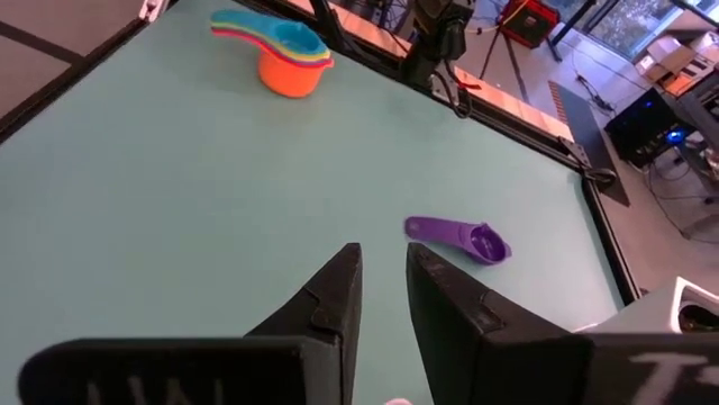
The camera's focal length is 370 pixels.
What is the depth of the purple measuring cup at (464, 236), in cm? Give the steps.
Actual span ≈ 12.6 cm
Edge pixels: (414, 217), (510, 254)
Apparent span = sqrt((510 - 414)^2 + (254 - 217)^2) = 103 px
Depth = focal length * actual span / apparent span = 370 * 12.6 / 103 = 45.3 cm
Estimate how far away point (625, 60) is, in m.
4.081
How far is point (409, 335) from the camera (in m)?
0.346
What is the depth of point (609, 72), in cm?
405.2
